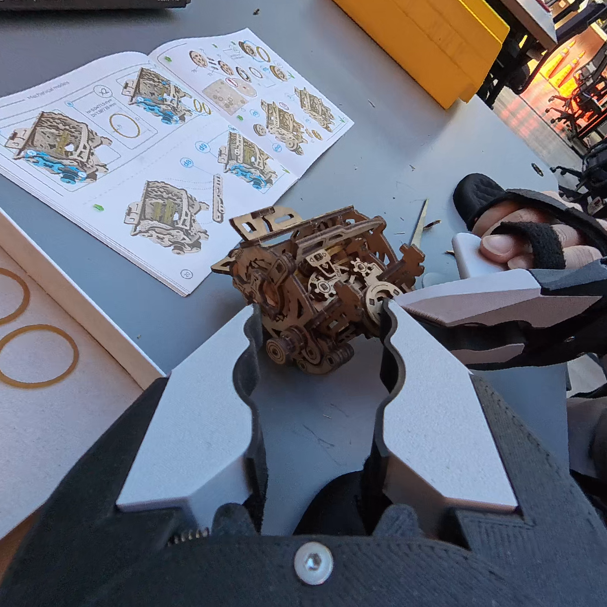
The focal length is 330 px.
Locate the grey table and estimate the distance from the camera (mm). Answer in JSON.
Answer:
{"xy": [377, 134], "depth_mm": 399}

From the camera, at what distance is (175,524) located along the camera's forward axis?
5.8 cm

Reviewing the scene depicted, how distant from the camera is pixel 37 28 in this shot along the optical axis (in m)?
0.241

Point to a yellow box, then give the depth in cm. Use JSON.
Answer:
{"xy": [410, 15], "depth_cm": 50.9}

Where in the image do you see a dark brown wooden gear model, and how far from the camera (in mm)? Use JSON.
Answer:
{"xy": [308, 282], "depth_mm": 147}

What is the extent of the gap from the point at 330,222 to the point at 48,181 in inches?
5.86

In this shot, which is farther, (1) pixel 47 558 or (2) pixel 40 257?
(2) pixel 40 257

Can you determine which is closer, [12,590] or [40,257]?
[12,590]

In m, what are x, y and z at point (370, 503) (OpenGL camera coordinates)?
(0.034, -0.099, -0.151)

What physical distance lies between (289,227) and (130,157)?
5.04 inches

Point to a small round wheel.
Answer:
[377,297]

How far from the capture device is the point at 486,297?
14.3 cm

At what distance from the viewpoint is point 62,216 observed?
0.182m

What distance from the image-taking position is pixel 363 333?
146mm

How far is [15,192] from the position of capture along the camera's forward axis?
178 millimetres

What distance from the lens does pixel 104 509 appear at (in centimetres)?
6.0

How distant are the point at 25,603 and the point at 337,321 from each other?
0.117m

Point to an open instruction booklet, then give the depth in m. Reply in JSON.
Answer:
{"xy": [152, 134], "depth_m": 0.235}

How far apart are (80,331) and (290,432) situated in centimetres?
11.1

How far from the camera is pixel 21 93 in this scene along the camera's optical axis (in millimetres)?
209

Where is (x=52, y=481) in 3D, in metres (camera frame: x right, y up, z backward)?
(-0.093, -0.068, -0.124)

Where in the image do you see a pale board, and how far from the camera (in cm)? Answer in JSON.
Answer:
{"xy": [17, 451], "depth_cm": 12.5}
